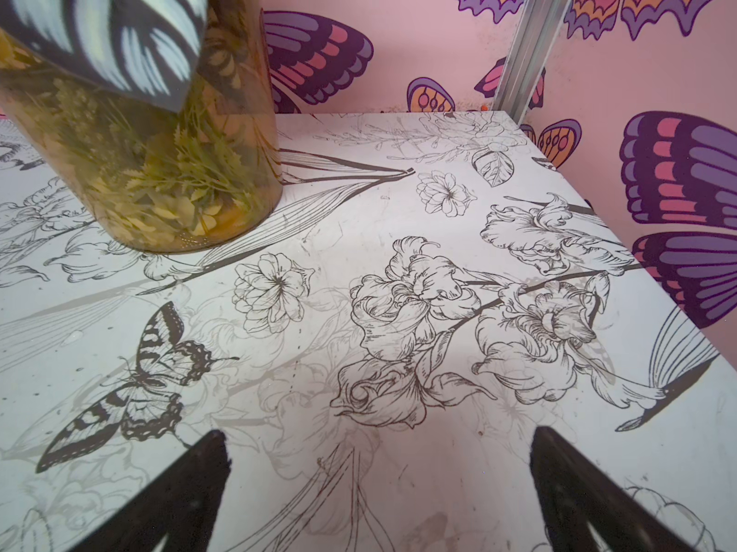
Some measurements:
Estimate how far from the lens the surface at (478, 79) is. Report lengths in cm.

41.2 centimeters

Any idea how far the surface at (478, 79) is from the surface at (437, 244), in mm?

291 millimeters

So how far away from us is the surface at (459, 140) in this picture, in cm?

35.3 centimeters

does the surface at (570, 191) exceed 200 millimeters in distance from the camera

Yes

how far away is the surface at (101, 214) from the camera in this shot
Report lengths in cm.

21.7 centimeters

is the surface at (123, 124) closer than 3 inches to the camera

No

